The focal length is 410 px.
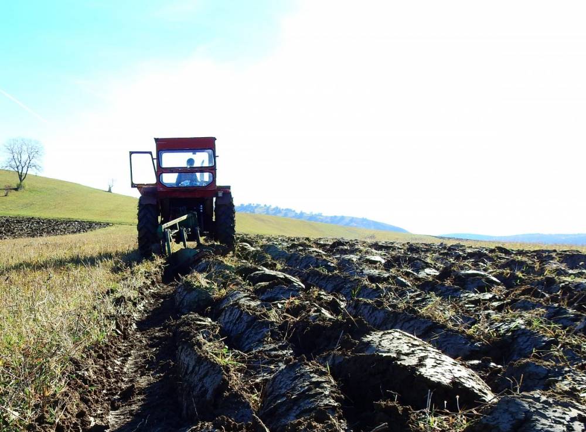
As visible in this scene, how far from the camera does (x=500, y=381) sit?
9.04 ft

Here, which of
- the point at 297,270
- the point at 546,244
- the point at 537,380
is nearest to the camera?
the point at 537,380

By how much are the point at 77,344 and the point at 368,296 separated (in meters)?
3.34

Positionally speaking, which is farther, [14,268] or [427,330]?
[14,268]

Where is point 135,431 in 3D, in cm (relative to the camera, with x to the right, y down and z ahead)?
(-108, 148, 283)

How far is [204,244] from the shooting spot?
9.74 meters

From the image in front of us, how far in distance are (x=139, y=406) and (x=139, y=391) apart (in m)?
0.25

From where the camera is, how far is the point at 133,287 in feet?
19.8

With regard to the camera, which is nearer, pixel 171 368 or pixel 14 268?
pixel 171 368

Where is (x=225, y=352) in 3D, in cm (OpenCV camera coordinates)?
(-57, 117, 354)

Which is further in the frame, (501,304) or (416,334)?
(501,304)

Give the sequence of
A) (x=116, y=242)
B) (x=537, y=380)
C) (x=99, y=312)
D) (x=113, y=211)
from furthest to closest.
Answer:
1. (x=113, y=211)
2. (x=116, y=242)
3. (x=99, y=312)
4. (x=537, y=380)

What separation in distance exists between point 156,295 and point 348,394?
4.51 meters

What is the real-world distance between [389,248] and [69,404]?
34.1 ft

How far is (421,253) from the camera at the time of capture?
35.8 feet

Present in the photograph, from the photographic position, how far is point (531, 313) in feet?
13.7

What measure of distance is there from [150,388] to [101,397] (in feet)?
1.23

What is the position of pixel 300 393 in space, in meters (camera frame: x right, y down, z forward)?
(0.05, 1.12, 2.61)

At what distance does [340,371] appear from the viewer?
9.21ft

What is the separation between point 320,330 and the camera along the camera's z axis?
11.8 feet

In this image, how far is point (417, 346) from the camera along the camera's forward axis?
2836 mm

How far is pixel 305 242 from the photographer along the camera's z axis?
41.5ft

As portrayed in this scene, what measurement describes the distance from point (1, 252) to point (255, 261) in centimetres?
753
